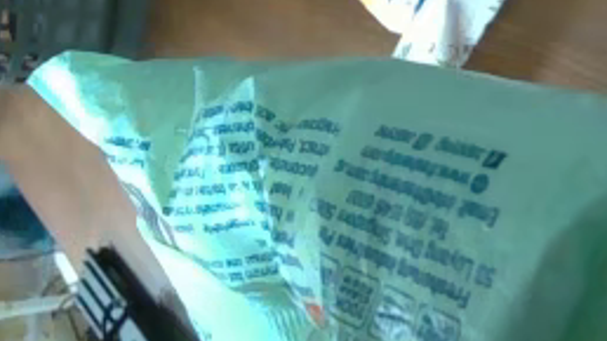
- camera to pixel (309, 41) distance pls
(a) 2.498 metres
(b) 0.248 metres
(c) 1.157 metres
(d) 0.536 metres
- d
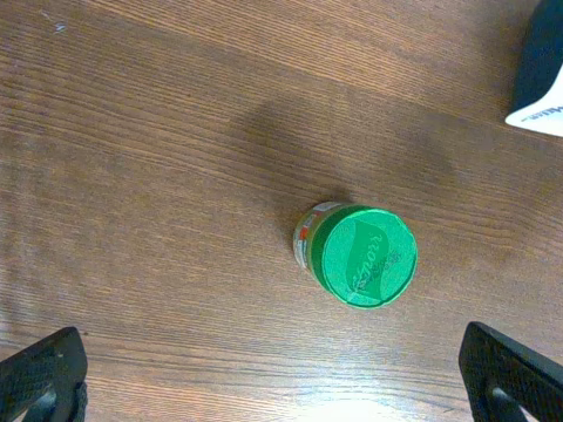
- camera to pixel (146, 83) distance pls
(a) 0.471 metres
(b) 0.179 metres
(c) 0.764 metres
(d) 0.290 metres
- d
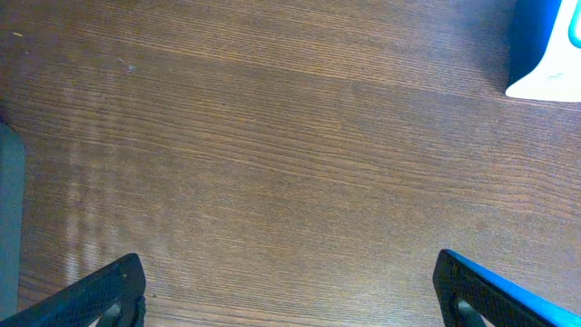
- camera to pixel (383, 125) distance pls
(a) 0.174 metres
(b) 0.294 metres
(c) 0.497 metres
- b
